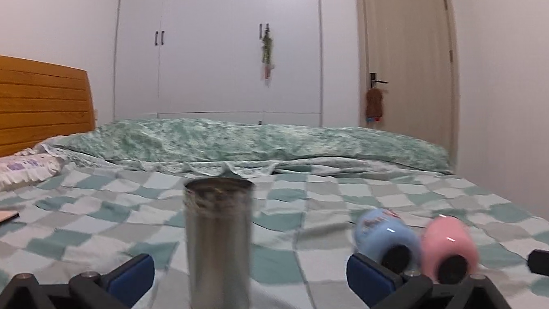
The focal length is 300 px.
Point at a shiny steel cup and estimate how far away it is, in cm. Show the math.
Location: (218, 204)
Edges: (187, 253), (251, 256)
Size in pixels = sqrt((251 - 187)**2 + (256 - 253)**2) = 64 px
Physical size ~ 6.0 cm
Distance = focal length * physical size / size in pixels = 300 * 6.0 / 64 = 28.1 cm
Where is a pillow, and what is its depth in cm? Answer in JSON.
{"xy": [2, 177], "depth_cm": 75.8}
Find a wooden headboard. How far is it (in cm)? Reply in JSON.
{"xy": [0, 114], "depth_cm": 109.6}
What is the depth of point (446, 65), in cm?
208.5
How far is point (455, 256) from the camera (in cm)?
30.4
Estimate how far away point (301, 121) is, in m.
2.308
